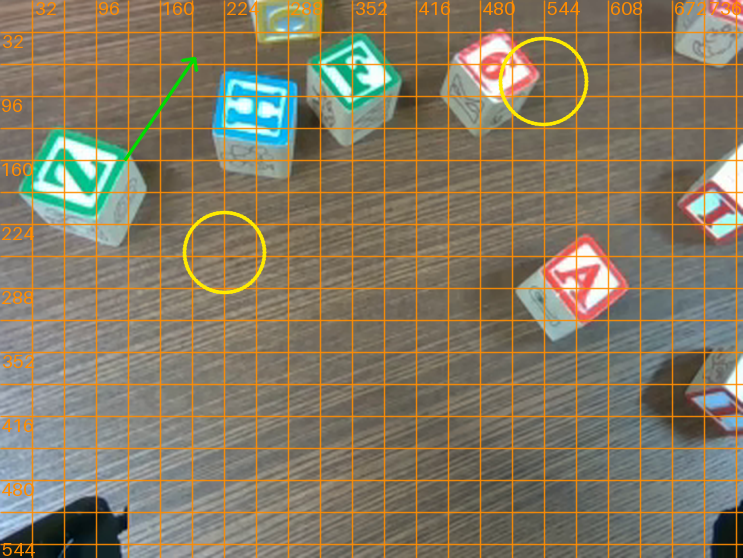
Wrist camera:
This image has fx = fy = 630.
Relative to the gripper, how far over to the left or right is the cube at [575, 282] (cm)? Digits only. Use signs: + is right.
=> +5.9
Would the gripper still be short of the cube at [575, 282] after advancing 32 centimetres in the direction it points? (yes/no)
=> No.
